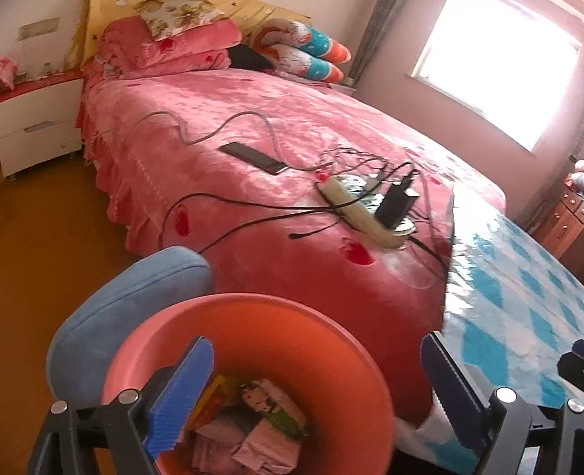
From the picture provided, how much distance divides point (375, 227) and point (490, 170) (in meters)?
2.52

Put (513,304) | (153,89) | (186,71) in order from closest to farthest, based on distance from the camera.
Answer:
(513,304), (153,89), (186,71)

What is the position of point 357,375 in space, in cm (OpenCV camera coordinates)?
(5.8, 12.4, 22.7)

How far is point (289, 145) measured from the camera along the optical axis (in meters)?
0.68

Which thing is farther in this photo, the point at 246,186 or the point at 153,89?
the point at 153,89

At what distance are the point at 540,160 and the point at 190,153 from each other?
2.82 meters

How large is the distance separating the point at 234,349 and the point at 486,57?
10.325 ft

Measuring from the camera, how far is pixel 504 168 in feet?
6.67

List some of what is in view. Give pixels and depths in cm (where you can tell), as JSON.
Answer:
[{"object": "pink bed", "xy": [217, 103], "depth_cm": 84.8}, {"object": "pink bin", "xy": [257, 415]}, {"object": "power strip", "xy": [367, 209], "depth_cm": 44.7}, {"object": "trash", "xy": [252, 438], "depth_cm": 22.3}, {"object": "table", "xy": [527, 305], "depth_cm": 25.1}, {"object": "blue chair", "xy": [138, 292], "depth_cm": 25.3}]

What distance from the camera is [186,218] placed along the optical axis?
44.9 centimetres

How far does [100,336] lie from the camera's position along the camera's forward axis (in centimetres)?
21.3

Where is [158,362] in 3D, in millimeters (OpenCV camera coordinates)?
(-110, 97, 191)

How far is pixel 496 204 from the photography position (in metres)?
0.96

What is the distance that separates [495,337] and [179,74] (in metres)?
1.49

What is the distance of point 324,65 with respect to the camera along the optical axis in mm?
1840

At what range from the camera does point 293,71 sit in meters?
1.70

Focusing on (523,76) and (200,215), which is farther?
(523,76)

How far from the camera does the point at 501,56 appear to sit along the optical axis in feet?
5.64
